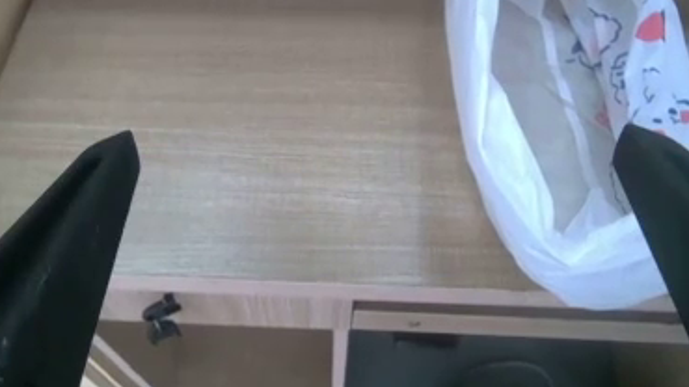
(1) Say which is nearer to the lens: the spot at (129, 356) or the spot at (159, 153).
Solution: The spot at (159, 153)
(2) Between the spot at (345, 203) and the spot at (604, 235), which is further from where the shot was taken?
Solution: The spot at (345, 203)
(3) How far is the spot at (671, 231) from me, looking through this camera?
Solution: About 11.2 centimeters
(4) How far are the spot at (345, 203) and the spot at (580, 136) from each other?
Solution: About 20.6 centimeters
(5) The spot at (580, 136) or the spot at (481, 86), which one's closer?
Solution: The spot at (481, 86)
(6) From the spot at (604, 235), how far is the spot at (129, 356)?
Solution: About 61.5 centimeters
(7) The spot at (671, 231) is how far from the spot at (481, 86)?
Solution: About 28.3 centimeters
